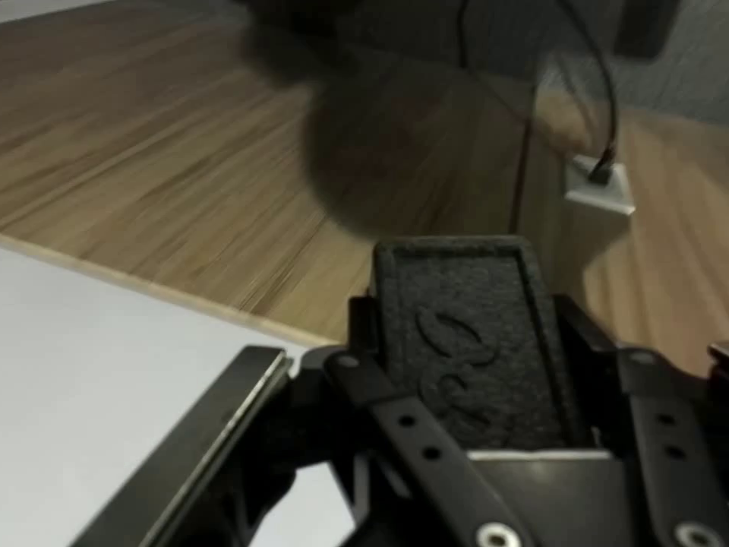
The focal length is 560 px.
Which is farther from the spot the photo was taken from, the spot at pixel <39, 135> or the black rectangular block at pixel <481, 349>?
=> Probably the spot at pixel <39, 135>.
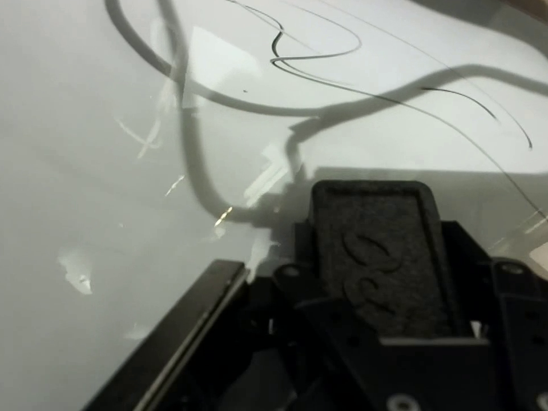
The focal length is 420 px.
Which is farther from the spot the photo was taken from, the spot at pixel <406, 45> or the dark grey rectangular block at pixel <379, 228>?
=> Probably the spot at pixel <406, 45>.
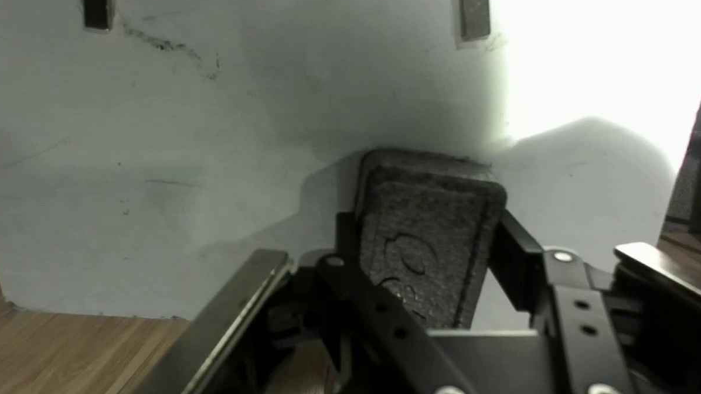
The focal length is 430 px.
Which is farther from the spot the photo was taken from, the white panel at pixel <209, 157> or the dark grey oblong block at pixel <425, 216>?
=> Probably the white panel.
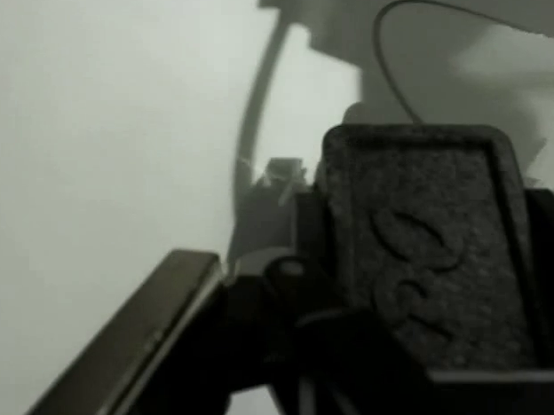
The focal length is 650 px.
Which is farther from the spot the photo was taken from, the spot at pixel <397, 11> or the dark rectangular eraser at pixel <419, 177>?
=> Probably the spot at pixel <397, 11>.
